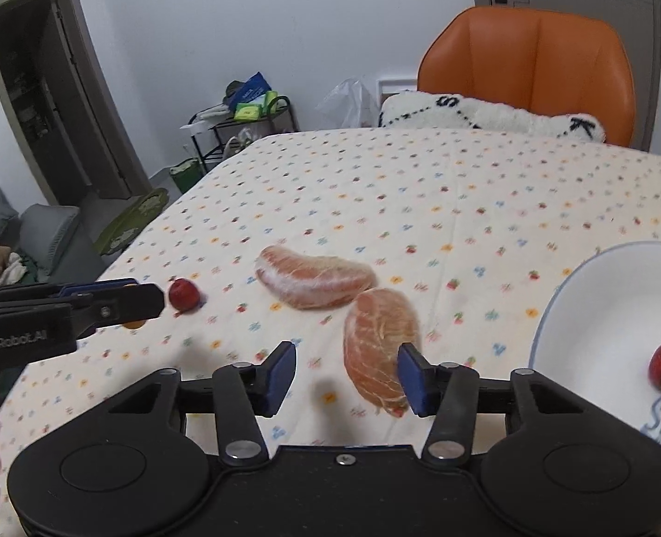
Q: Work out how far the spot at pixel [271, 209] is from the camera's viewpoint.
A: 12.8 inches.
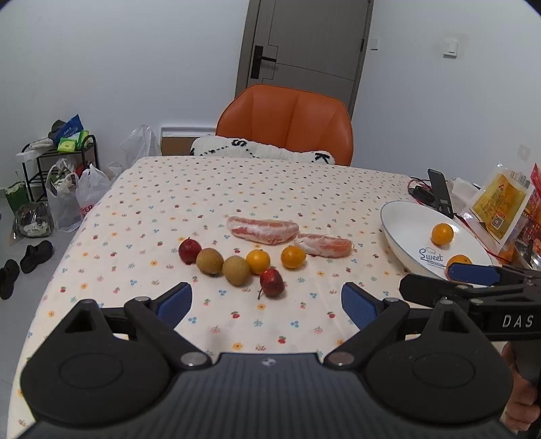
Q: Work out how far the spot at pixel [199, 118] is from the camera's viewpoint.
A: 61.0 inches.
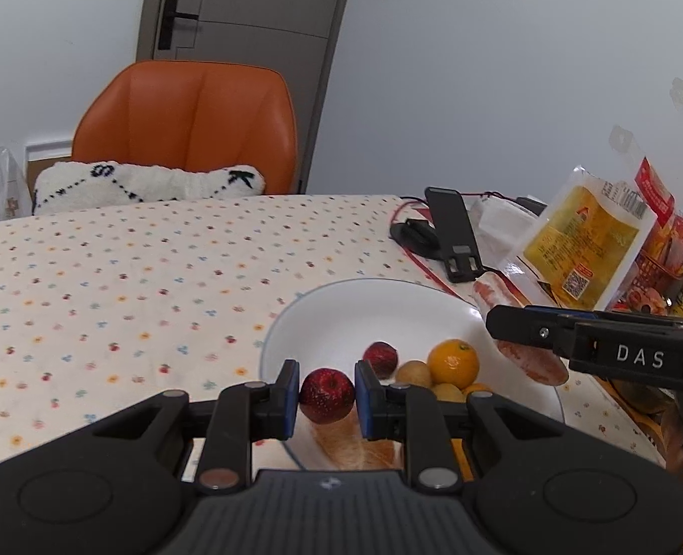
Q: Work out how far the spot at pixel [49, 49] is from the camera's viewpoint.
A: 35.7 inches.
